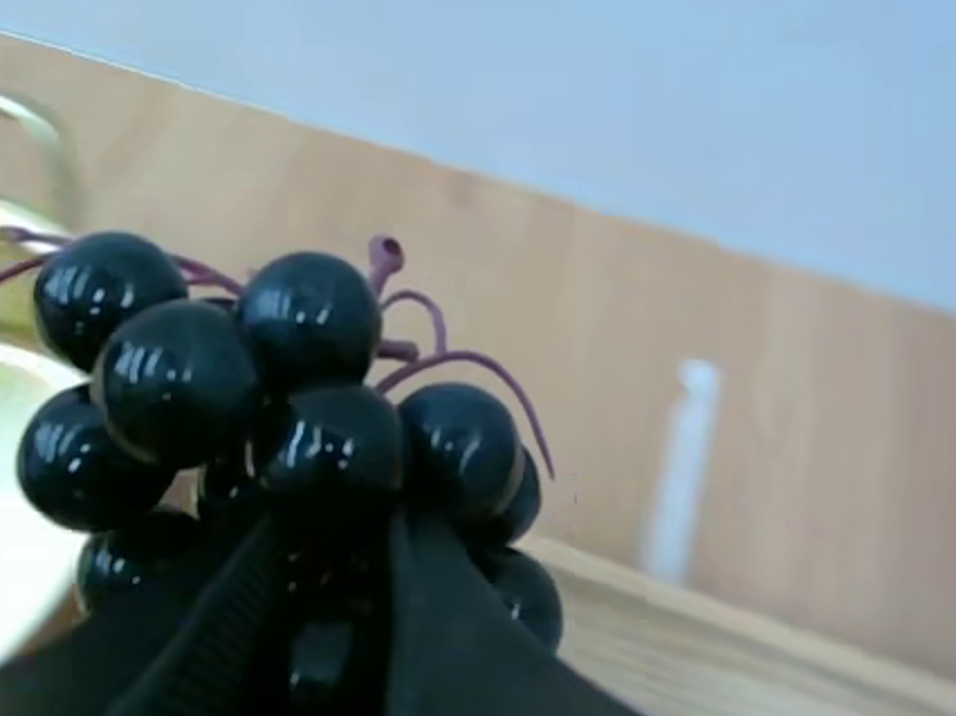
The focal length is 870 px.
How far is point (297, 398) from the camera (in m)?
0.113
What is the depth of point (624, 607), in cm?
26.1
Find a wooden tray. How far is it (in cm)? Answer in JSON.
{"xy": [833, 712], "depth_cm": 25.3}
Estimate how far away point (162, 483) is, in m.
0.117
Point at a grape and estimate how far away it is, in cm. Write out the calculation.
Pixel: (239, 375)
Edge pixels: (136, 315), (217, 454)
Span in pixels = √((217 - 136)² + (454 - 315)²) = 161 px
True span ≈ 2.1 cm
Distance from the camera = focal length × true span / span in pixels = 870 × 2.1 / 161 = 11.3 cm
